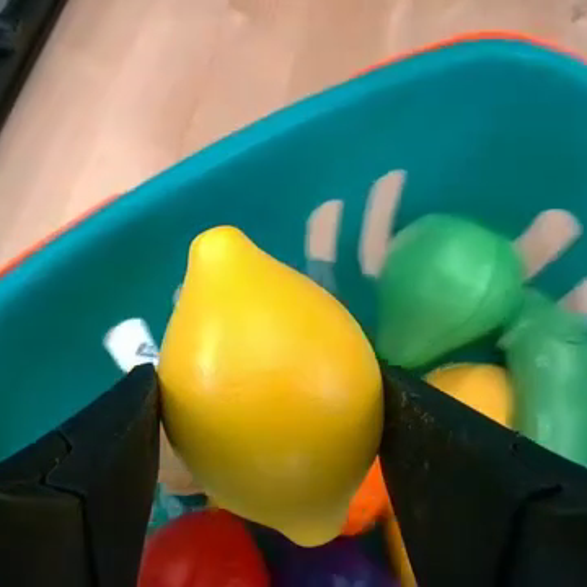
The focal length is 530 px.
Input: Give your best guess for how wide the yellow lemon at pixel x=268, y=367 is. (in millimeters)
Output: 43 millimetres
Input: Depth of the yellow lemon at pixel x=268, y=367 from the viewer in millimeters?
Output: 90 millimetres
